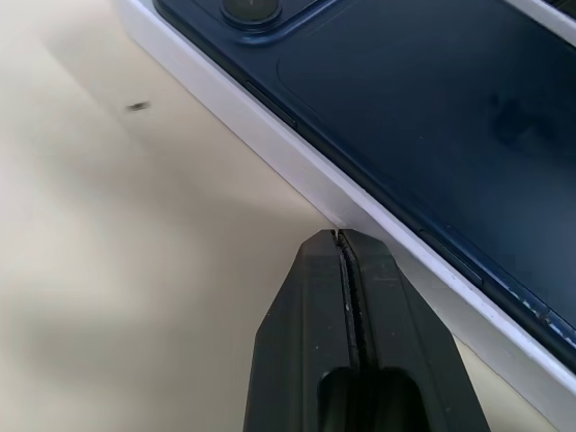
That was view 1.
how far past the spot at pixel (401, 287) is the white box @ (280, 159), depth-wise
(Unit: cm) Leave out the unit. 3.3
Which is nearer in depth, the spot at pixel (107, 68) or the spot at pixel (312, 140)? spot at pixel (312, 140)
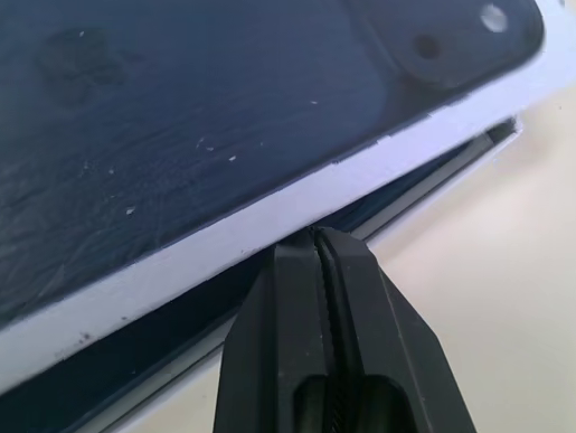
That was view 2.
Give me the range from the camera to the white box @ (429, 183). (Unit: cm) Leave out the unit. 12.0
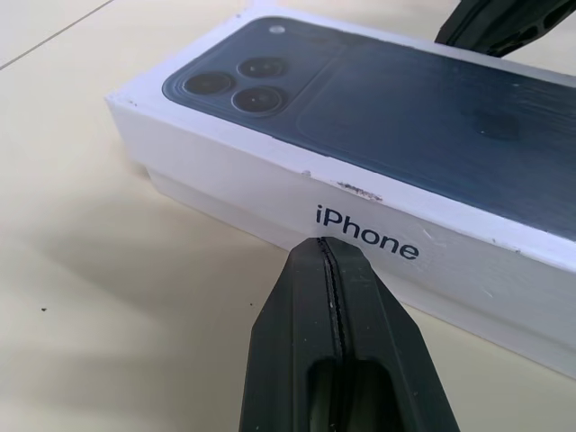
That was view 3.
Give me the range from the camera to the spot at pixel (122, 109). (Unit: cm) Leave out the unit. 10.6
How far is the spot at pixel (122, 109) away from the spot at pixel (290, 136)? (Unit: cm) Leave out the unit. 5.3
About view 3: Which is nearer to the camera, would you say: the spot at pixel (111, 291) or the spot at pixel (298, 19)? spot at pixel (111, 291)
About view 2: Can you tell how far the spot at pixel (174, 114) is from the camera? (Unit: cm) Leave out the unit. 9.1
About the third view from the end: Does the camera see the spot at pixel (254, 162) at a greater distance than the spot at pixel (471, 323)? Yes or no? Yes.
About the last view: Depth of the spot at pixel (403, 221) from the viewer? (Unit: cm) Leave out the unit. 8.1
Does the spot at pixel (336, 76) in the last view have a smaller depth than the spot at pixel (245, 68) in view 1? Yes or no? No.
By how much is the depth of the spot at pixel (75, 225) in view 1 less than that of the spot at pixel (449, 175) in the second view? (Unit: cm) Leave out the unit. 2.2
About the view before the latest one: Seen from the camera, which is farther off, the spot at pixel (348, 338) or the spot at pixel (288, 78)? spot at pixel (288, 78)
